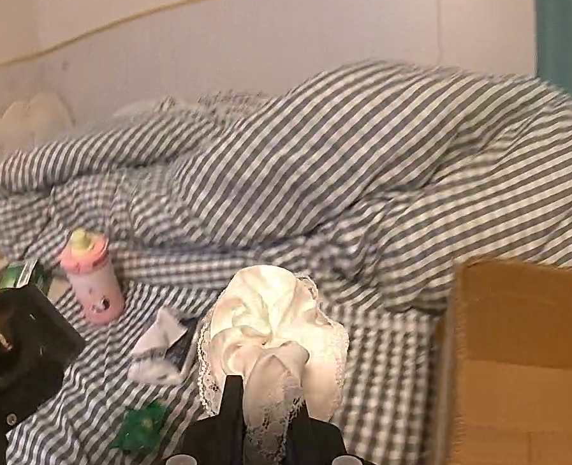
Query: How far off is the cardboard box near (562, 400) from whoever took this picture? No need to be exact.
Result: It's 14 inches away.
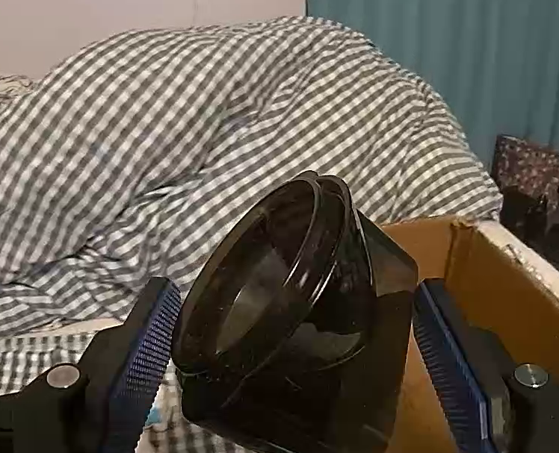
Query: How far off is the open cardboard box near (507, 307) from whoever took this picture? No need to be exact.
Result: It's 16 inches away.
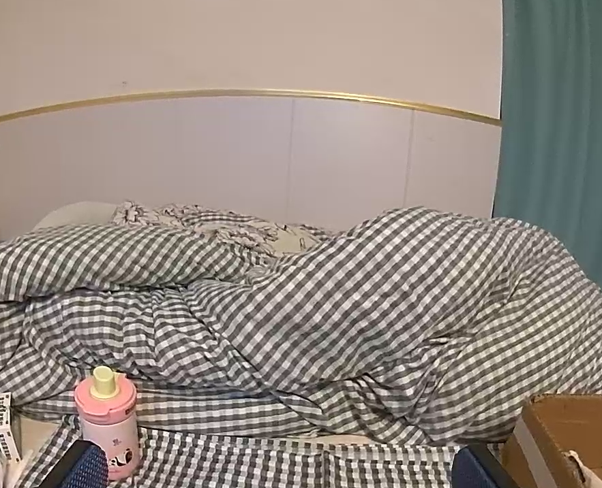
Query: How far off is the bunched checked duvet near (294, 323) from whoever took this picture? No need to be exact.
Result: It's 22 inches away.
